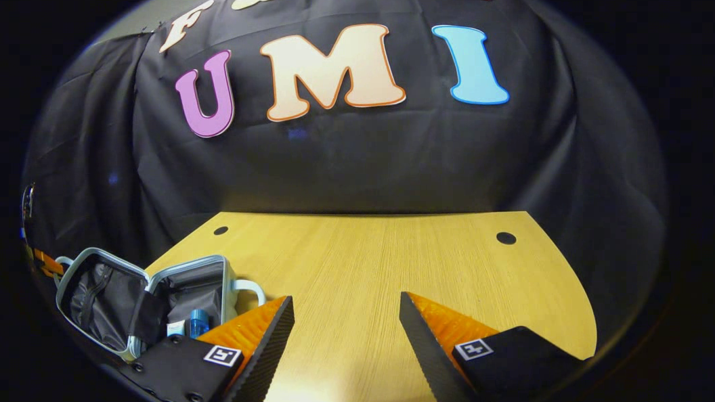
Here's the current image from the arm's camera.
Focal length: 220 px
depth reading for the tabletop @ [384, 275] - 39 centimetres
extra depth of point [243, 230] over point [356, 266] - 16 centimetres
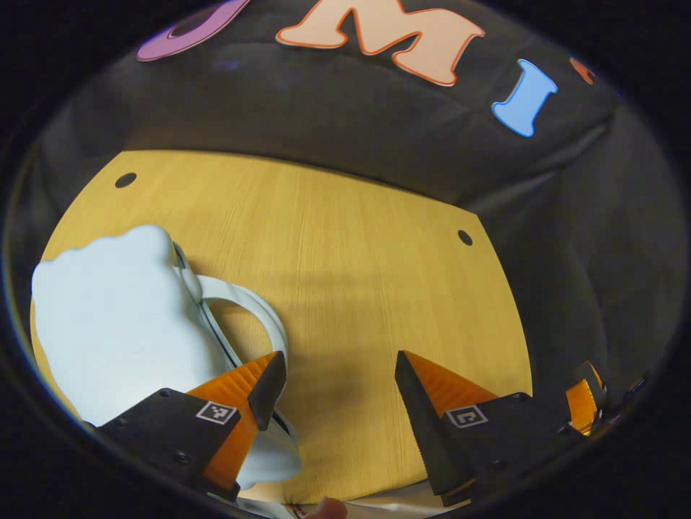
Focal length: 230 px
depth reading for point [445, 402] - 8 centimetres
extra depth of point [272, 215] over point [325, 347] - 10 centimetres
